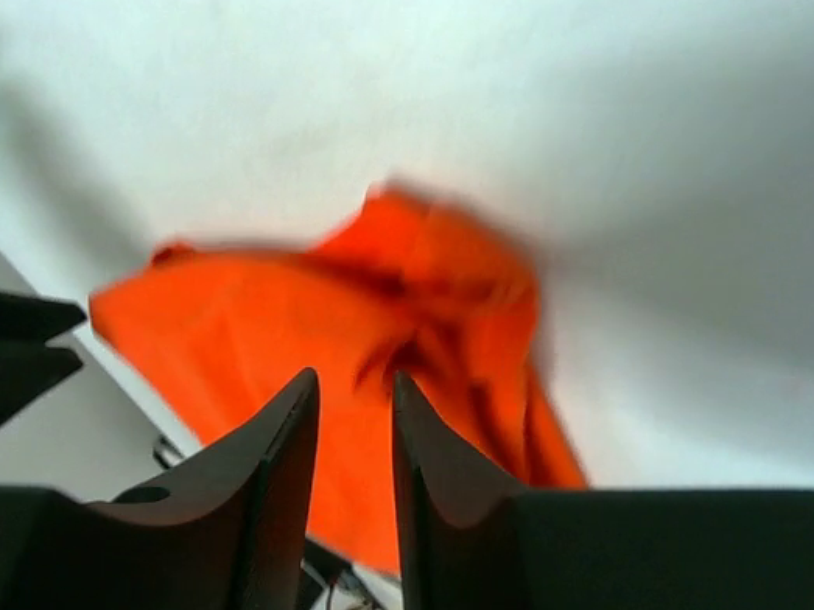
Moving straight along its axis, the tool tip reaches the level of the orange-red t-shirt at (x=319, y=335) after 4.0 centimetres.
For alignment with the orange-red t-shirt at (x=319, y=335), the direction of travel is left.
